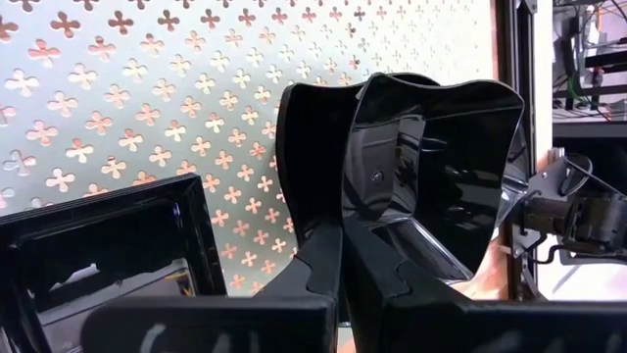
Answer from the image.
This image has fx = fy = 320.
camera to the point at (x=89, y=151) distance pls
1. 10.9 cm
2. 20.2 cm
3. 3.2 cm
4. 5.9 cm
2
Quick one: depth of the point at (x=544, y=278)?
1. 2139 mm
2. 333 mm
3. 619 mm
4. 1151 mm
3
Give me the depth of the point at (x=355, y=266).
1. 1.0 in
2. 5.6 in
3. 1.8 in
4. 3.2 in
4
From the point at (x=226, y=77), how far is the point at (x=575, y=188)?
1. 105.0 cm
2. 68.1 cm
2
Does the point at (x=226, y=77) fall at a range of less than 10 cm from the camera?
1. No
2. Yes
1
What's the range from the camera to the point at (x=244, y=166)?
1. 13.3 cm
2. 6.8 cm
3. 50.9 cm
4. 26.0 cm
4
